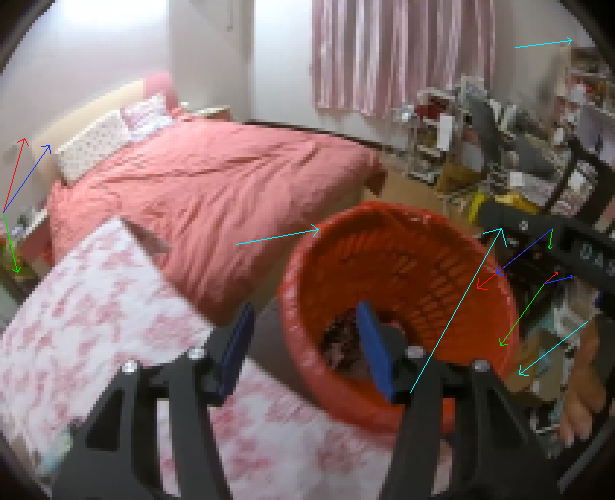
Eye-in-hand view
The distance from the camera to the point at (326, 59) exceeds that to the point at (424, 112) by 36.0 cm.
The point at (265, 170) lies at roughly 87.1 cm from the camera.
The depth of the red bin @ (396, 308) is 41.8 cm.
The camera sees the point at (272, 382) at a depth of 15.1 cm.
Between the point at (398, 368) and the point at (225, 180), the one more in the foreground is the point at (398, 368).
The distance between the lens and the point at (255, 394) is 14.2 cm.
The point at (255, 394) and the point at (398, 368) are 11.5 cm apart.
